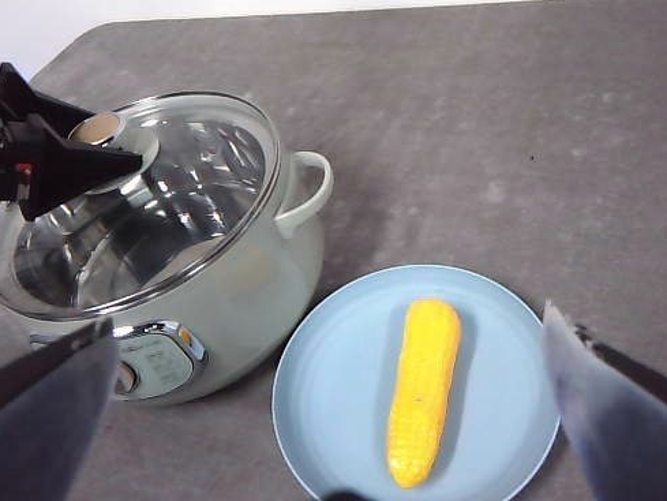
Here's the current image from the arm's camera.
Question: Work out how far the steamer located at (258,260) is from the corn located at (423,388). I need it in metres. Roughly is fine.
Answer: 0.14m.

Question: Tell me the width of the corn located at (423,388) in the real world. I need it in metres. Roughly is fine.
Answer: 0.04m.

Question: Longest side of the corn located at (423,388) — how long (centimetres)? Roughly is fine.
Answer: 13cm.

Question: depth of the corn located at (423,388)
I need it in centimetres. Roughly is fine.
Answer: 40cm.

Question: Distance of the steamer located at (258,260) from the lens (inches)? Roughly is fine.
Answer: 17in.

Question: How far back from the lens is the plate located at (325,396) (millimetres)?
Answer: 450mm.

